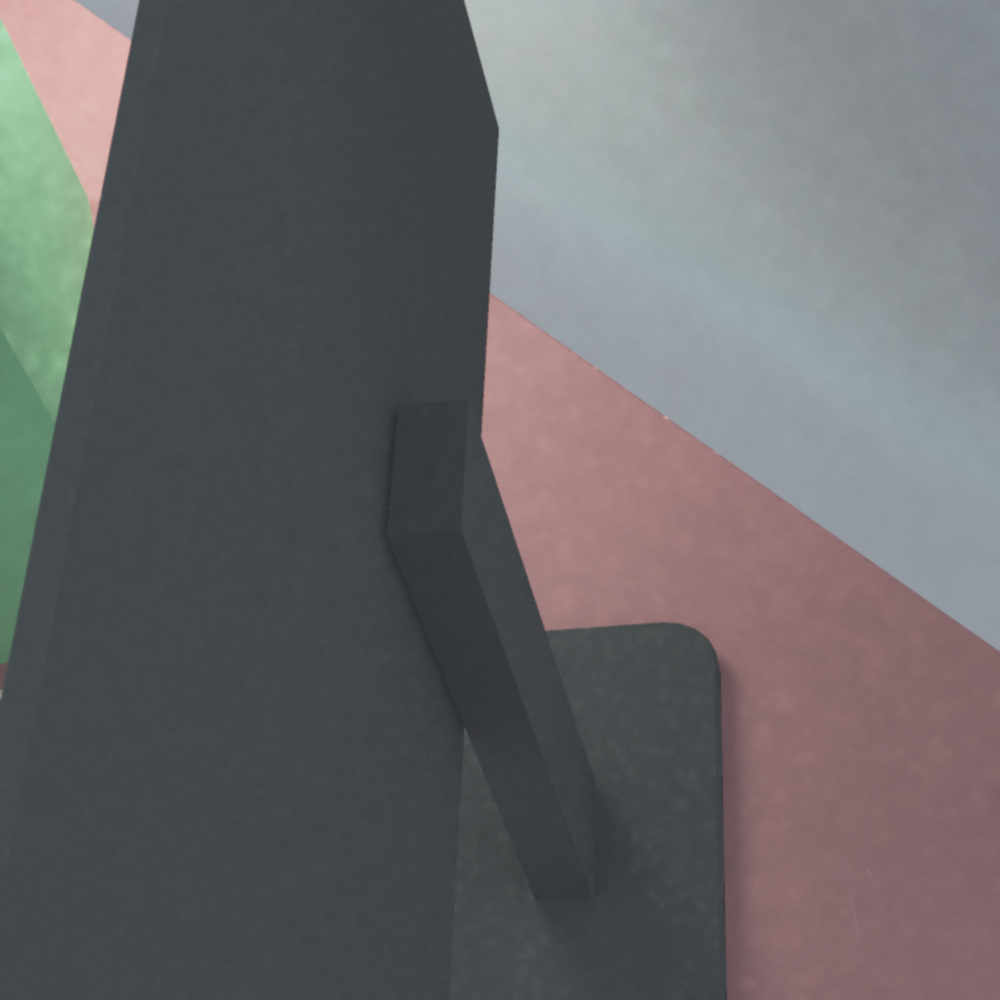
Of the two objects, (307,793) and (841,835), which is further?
(841,835)

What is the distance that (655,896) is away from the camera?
0.956 m

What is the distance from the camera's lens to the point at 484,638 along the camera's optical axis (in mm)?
801

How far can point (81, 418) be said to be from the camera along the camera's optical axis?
49.4 cm

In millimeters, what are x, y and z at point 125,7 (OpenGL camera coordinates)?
(-264, 347, -1610)

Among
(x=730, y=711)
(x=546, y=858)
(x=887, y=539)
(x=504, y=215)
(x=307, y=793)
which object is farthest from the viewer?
(x=504, y=215)

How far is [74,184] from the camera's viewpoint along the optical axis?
1257 millimetres

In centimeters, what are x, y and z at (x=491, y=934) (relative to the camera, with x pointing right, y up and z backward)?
(-0.4, -18.3, -96.0)

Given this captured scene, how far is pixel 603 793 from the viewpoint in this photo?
0.990m

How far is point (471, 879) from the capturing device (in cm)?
97.7

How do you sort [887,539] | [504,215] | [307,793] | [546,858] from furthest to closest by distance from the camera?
1. [504,215]
2. [887,539]
3. [546,858]
4. [307,793]

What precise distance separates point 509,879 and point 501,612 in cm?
20.7

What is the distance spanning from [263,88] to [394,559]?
0.181 metres

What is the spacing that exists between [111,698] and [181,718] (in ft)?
0.152

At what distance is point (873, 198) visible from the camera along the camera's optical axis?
100.2 cm

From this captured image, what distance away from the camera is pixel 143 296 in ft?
1.759

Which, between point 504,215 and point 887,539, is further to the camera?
point 504,215

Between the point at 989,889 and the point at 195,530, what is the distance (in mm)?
494

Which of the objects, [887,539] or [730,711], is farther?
[887,539]

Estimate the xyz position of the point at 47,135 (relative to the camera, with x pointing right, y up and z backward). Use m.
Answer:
(-0.241, 0.194, -1.217)

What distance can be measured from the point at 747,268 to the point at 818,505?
7.12 inches

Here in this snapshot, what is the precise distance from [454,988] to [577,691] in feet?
0.488

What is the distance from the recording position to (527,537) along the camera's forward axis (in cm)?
109.1
